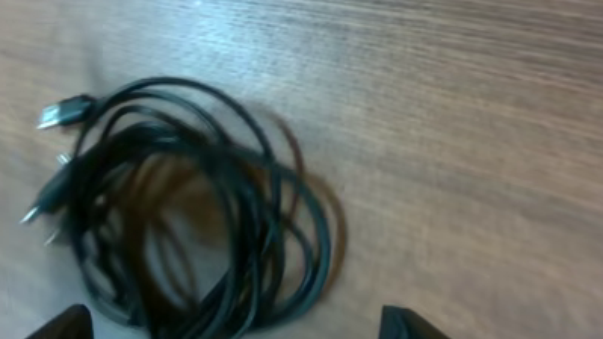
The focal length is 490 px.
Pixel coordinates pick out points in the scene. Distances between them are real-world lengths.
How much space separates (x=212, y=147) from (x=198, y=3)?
6.9cm

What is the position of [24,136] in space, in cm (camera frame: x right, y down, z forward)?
(-15.8, -1.8, 26.3)

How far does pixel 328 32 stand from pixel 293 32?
0.015 meters

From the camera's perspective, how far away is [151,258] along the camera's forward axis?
22.7cm

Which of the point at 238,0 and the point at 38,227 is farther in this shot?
the point at 38,227

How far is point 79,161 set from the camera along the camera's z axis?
0.766 feet

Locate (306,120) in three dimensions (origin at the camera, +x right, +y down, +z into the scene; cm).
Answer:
(0.1, -2.0, 20.0)

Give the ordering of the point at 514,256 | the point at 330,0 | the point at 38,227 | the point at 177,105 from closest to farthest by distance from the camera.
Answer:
the point at 514,256, the point at 330,0, the point at 177,105, the point at 38,227

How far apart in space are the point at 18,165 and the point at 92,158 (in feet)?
0.229

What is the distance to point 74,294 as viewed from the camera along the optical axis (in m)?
0.244

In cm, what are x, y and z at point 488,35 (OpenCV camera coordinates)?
(6.4, -4.7, 17.6)

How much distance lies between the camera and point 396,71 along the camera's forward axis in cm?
18.7

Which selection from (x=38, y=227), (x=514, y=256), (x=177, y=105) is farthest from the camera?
(x=38, y=227)

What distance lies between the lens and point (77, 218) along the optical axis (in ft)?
0.780

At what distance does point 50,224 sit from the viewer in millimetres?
253

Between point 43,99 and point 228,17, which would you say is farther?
point 43,99

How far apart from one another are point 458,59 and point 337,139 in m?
0.052

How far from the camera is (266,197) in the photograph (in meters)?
0.205

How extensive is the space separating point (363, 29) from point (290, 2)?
34mm

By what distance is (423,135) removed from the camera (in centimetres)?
18.3

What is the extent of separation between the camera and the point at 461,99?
0.179 metres

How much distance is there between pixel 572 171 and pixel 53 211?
9.28 inches
